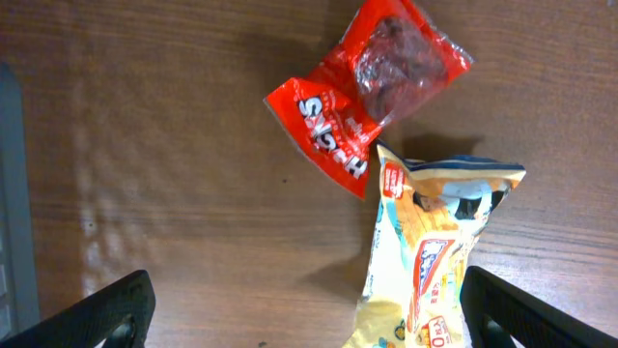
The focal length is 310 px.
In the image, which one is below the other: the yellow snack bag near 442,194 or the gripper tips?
the gripper tips

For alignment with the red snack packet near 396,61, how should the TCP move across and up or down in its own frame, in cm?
right by 7; up by 4

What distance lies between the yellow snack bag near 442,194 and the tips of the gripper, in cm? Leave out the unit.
18

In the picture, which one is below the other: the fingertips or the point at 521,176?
the fingertips

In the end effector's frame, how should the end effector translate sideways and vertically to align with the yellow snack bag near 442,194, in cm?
right by 10; down by 5

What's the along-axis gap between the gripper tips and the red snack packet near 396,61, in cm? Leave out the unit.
19

